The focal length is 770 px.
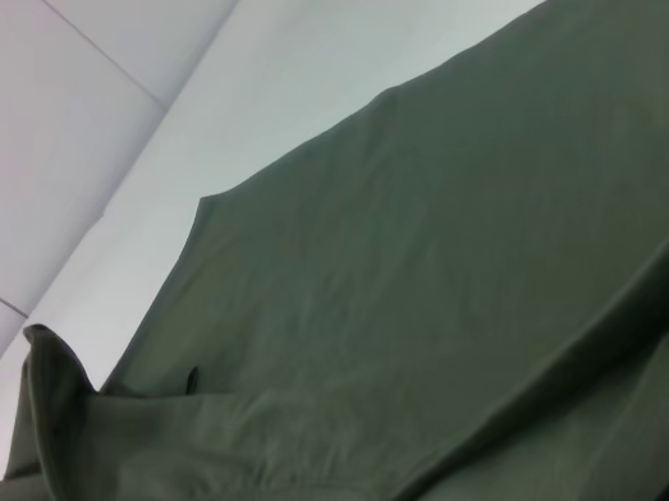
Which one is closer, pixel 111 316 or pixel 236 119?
pixel 111 316

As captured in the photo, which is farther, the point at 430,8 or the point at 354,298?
the point at 430,8

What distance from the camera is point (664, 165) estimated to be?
1.122ft

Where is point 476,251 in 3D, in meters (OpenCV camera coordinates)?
(0.073, 0.000, 0.396)

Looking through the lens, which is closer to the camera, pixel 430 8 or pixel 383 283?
pixel 383 283

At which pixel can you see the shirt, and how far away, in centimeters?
(464, 239), 40.9 centimeters

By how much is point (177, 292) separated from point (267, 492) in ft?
0.978

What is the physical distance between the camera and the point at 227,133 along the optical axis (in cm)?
88.4

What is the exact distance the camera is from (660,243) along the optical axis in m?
0.314

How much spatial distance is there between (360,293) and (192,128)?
62.7cm

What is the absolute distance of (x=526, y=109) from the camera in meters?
0.449

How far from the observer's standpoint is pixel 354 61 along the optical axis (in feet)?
2.374

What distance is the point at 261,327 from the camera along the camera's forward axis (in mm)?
516

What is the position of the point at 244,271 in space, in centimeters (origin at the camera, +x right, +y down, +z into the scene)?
(-6.8, 1.6, 59.2)

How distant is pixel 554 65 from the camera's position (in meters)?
0.456

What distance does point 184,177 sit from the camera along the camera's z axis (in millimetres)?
897

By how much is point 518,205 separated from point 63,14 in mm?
922
